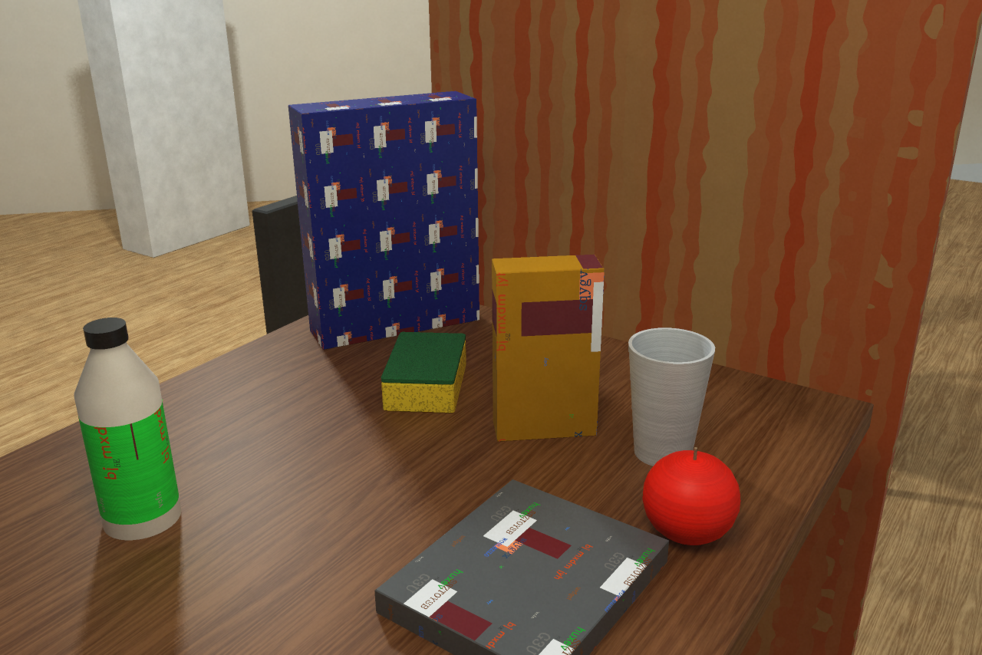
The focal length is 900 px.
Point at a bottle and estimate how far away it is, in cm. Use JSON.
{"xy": [125, 436], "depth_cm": 68.2}
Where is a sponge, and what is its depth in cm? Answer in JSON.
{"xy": [424, 373], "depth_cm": 89.9}
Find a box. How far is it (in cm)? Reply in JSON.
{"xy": [523, 577], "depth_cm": 64.0}
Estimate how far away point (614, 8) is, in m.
1.071
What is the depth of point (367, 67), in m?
4.123
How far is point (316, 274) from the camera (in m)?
1.003
